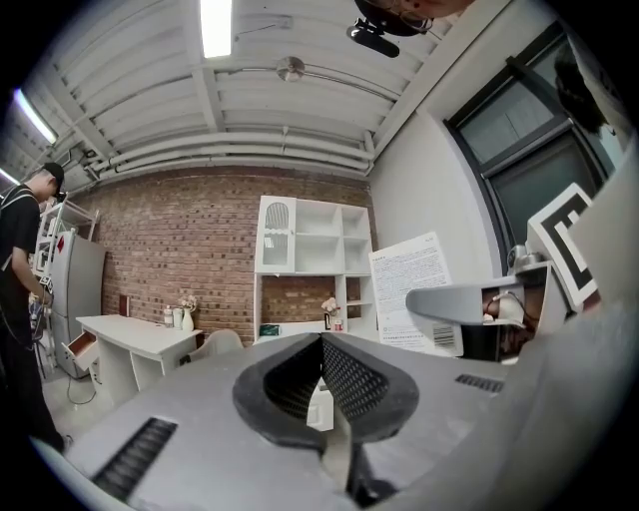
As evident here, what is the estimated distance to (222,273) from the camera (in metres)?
1.290

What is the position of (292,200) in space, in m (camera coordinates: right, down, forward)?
(-0.236, -0.470, 1.265)

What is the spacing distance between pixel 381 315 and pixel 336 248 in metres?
1.229

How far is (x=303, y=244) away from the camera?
1.471 m

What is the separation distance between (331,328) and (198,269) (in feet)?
4.612

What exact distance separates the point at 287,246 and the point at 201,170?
1.549 m

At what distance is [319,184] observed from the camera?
1764 millimetres

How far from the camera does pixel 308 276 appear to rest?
1492 mm

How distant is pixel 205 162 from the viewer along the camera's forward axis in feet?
4.592

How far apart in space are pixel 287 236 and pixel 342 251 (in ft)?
1.633

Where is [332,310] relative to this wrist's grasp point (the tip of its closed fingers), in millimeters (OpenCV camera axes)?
(119, 468, 1195)

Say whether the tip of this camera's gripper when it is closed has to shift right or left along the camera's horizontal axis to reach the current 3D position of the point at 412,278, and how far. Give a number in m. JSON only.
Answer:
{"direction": "right", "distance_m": 0.103}

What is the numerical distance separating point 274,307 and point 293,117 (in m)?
2.064

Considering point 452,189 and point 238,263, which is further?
point 238,263

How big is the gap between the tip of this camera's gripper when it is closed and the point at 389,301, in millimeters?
102

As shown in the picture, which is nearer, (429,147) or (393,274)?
(393,274)

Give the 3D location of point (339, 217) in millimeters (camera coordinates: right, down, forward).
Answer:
(197, -343, 1378)

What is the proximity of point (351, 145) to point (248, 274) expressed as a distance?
6.716 ft

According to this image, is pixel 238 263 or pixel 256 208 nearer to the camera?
pixel 238 263

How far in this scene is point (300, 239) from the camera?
134.3 centimetres

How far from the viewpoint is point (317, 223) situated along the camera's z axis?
5.124 ft

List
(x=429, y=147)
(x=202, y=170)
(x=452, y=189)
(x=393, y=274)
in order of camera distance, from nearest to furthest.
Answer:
(x=393, y=274) → (x=452, y=189) → (x=429, y=147) → (x=202, y=170)

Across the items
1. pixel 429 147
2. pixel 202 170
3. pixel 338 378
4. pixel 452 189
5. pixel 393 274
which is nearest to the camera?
pixel 338 378

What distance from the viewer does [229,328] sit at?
47.09 inches

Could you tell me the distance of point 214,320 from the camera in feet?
3.846

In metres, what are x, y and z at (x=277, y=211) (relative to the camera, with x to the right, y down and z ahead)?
(-0.356, -0.362, 1.228)

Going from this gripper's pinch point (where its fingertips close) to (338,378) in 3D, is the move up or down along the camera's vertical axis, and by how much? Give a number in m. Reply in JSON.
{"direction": "down", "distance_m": 0.027}
